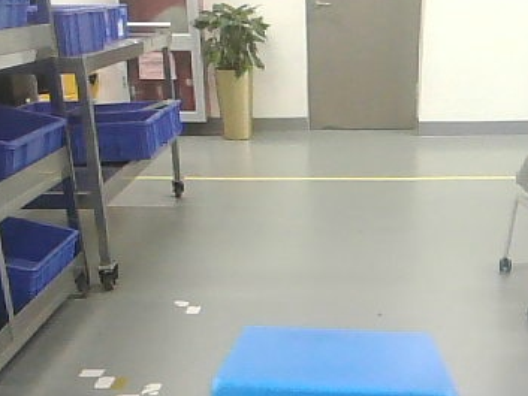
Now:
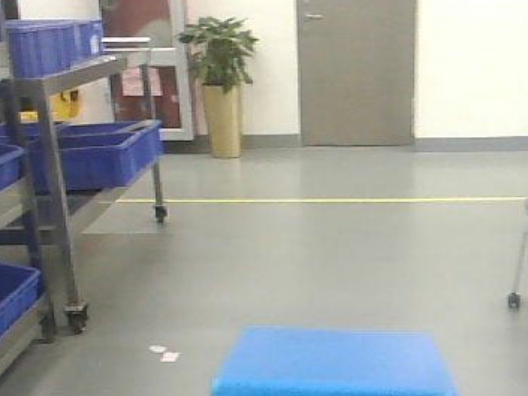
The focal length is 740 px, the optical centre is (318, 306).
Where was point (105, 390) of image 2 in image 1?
[138, 336]
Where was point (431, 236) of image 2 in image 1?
[432, 210]
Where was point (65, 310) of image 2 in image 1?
[98, 268]
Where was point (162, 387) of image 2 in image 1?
[187, 335]
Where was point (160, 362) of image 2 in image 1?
[185, 314]
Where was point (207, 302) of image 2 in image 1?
[225, 265]
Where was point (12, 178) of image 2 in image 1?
[57, 145]
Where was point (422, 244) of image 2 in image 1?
[423, 216]
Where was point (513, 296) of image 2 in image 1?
[505, 261]
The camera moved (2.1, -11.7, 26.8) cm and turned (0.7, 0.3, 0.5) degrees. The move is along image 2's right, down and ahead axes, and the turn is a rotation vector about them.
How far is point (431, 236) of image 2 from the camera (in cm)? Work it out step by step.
In image 1: (432, 210)
Lens distortion: small
Without the rotation = (432, 210) rotated by (-0.7, -0.3, -0.5) degrees = (427, 218)
Parallax in y = 218 - 236 = -18 px
Pixels from centre = 218 - 306 = -88 px
Depth = (focal length * move down - pixels from centre * move ahead) / parallax = (740 * (-11.7) - (-88) * 26.8) / (-18) = (-8658 - (-2358.4)) / (-18) = -6299.6 / (-18) = 350.0 cm
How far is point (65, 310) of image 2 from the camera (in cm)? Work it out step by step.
In image 1: (98, 268)
Lens distortion: small
Without the rotation = (98, 268) rotated by (-0.7, -0.3, -0.5) degrees = (94, 279)
Parallax in y = 279 - 310 = -31 px
Pixels from centre = 279 - 306 = -27 px
Depth = (focal length * move down - pixels from centre * move ahead) / parallax = (740 * (-11.7) - (-27) * 26.8) / (-31) = (-8658 - (-723.6)) / (-31) = -7934.4 / (-31) = 255.9 cm
